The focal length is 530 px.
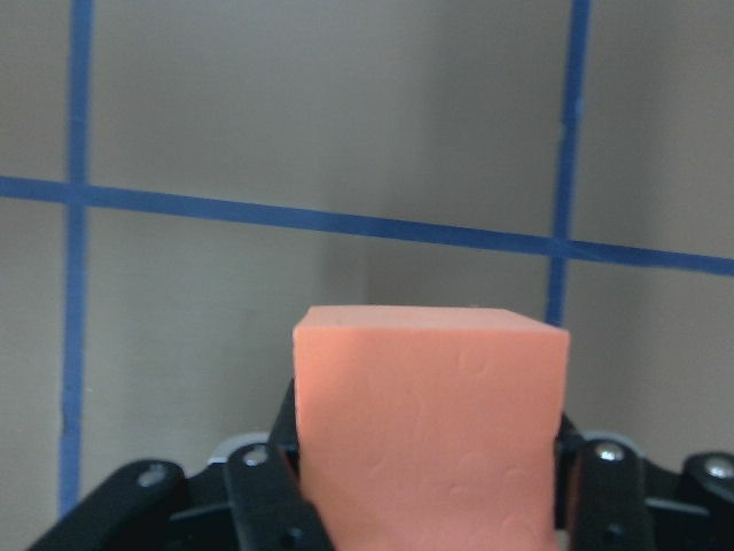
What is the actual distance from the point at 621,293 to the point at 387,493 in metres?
0.210

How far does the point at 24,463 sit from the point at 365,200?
0.667ft

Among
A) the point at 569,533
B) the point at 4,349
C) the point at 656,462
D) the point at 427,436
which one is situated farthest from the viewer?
the point at 656,462

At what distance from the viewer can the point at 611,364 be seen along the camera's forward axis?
281 mm

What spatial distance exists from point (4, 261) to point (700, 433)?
36.2 centimetres

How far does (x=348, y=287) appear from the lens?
0.863 ft

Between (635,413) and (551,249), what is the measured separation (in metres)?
0.100

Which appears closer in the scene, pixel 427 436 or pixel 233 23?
pixel 427 436

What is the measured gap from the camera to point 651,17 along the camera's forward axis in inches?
10.96

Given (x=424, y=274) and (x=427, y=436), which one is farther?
(x=424, y=274)

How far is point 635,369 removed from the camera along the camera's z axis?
0.283 meters

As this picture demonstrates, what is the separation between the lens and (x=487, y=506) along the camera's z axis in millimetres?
120

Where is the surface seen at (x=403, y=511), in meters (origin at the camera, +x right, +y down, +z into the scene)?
(0.007, 0.052, 0.119)

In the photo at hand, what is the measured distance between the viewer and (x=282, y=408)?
134 millimetres

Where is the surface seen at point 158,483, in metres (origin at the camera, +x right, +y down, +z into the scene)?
(-0.041, 0.040, 0.102)

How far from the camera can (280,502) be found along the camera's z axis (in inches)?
3.65

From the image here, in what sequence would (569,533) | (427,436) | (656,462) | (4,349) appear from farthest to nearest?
(656,462)
(4,349)
(427,436)
(569,533)

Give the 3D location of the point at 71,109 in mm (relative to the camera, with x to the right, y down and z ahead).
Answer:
(-138, -77, 245)

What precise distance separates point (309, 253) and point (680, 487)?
0.188 metres

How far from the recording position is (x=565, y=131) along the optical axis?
0.900 ft

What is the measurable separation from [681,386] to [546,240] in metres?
0.110

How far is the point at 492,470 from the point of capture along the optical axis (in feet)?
0.395

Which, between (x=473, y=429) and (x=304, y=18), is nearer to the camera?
(x=473, y=429)
